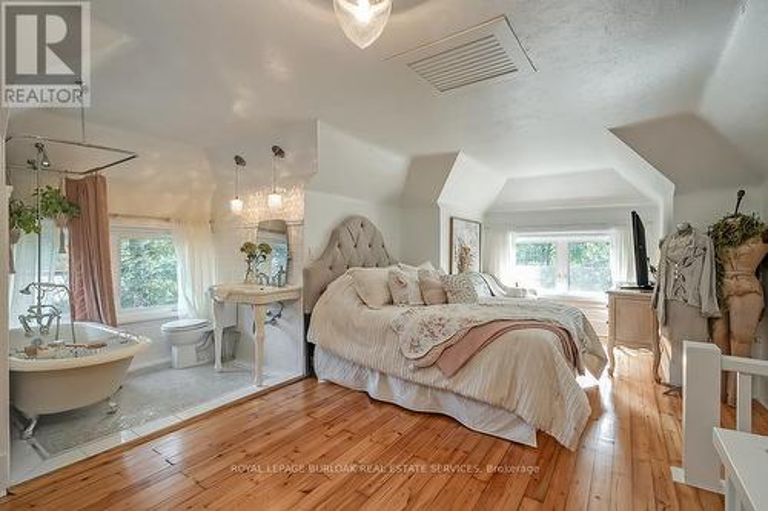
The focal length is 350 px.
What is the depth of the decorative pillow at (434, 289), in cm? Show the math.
Edge pixels: (426, 269), (433, 305)
Actual span ≈ 35.2 cm
Span in the image = √((433 − 426)² + (305 − 269)²) = 37 px
Distance = focal length × actual span ÷ span in the image = 350 × 35.2 ÷ 37 = 333.0 cm
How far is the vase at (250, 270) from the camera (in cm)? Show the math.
Edge pixels: (251, 256), (250, 284)
Actual span ≈ 29.4 cm
Span in the image = √((251 − 250)² + (284 − 256)²) = 28 px
Distance = focal length × actual span ÷ span in the image = 350 × 29.4 ÷ 28 = 367.5 cm
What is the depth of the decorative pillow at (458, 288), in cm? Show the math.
Edge pixels: (443, 288), (475, 288)
Actual span ≈ 31.2 cm
Span in the image = 475 − 443 = 32 px
Distance = focal length × actual span ÷ span in the image = 350 × 31.2 ÷ 32 = 341.2 cm
